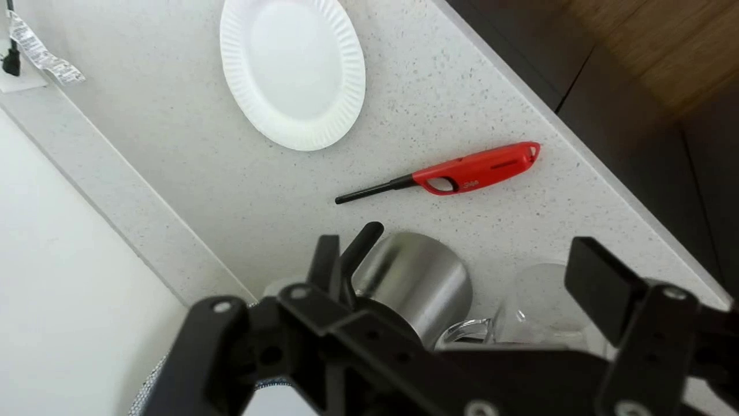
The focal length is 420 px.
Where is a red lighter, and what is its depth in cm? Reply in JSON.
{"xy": [479, 170], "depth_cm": 45.9}
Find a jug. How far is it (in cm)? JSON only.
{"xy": [537, 307], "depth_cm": 53.1}
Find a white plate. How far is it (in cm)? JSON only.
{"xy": [294, 64], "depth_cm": 55.3}
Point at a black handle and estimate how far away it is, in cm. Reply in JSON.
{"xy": [362, 248], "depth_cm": 49.5}
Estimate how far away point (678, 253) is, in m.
0.428
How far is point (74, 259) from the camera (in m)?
0.730
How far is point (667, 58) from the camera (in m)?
1.122
